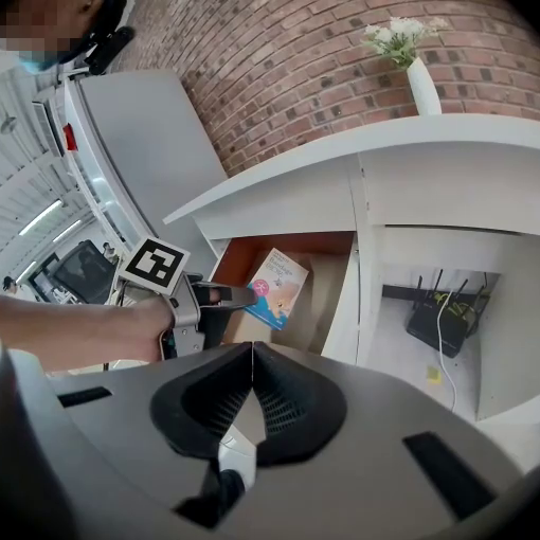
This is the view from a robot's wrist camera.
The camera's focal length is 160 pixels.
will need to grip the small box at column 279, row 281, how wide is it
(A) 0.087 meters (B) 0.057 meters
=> A
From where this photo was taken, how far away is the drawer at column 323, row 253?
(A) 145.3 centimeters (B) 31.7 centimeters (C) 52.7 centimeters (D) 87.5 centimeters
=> B
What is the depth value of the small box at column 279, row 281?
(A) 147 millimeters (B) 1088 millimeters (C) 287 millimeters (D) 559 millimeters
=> C
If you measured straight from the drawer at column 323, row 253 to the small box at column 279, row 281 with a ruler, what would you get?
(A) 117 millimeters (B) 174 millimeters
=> A
